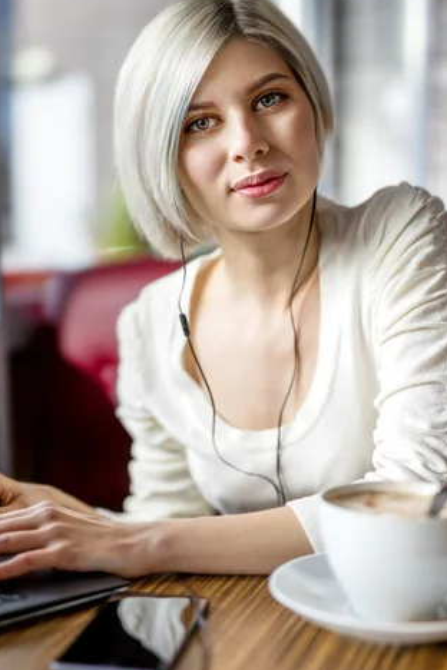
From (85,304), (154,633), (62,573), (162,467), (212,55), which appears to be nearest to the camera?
(154,633)

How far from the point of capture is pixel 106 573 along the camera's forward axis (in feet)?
3.27

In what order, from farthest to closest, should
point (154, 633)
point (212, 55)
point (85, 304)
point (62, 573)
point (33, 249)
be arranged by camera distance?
point (33, 249)
point (85, 304)
point (212, 55)
point (62, 573)
point (154, 633)

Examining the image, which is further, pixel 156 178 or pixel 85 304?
pixel 85 304

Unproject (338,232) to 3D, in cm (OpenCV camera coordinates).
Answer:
(17, -15, 151)

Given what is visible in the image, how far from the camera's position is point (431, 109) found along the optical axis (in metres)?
4.49

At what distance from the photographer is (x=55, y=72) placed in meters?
3.01

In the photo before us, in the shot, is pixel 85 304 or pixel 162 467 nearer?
pixel 162 467

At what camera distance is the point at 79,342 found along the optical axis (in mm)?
2285

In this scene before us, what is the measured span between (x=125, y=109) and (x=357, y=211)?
14.4 inches

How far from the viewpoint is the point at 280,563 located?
3.39 feet

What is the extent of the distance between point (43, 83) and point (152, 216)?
4.92 feet

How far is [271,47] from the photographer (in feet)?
4.64

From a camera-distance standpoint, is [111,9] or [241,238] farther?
[111,9]

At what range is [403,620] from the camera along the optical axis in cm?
82

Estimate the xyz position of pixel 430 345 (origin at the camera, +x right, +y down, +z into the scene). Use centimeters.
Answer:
(25, 1, 127)

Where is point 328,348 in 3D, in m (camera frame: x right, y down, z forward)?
(0.14, 0.02, 1.42)

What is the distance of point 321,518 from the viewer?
0.84 m

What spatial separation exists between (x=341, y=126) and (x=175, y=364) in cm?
315

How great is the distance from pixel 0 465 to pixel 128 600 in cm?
146

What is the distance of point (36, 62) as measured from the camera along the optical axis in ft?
9.42

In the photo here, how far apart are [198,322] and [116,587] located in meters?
0.69

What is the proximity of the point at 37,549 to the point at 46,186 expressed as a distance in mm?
2140
